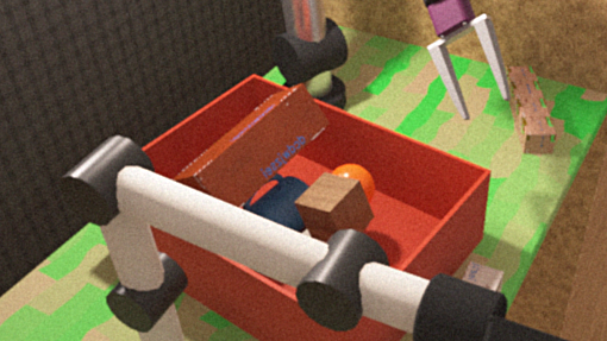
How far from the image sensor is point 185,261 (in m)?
0.881

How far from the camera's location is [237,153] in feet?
2.866

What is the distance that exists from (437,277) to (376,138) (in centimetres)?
47.7

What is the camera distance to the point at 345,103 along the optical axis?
1219mm

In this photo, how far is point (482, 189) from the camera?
2.917ft

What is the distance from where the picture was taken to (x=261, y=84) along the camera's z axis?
109.1 centimetres

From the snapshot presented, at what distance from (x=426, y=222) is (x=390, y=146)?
117mm

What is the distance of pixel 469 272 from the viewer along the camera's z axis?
875 mm

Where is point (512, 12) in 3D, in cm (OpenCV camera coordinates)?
(35.7, -27.1, 121.1)

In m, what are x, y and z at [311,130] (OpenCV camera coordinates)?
(0.010, -0.053, 0.938)

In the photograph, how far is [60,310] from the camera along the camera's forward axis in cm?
92.7

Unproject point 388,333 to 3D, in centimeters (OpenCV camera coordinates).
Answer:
(9.6, 18.3, 81.1)

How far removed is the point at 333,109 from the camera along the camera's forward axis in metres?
1.014

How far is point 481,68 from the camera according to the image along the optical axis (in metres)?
1.288

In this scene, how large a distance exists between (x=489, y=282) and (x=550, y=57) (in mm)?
527
